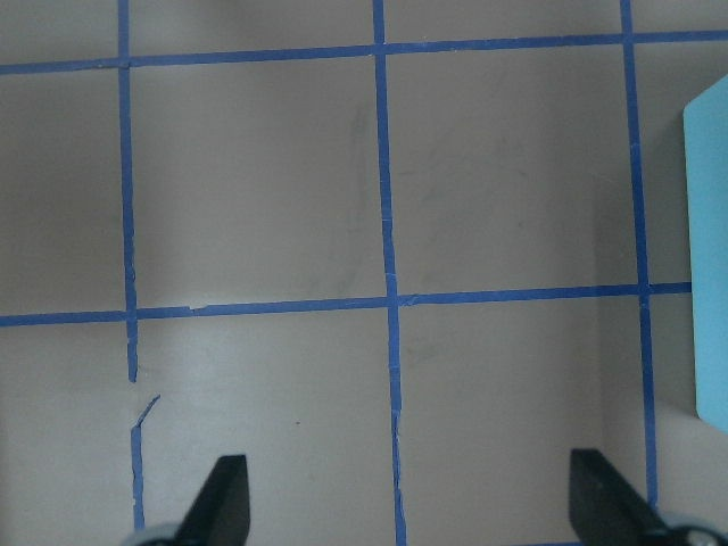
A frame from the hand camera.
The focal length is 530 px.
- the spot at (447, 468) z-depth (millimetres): 497
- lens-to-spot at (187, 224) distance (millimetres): 498
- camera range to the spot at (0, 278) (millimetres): 496
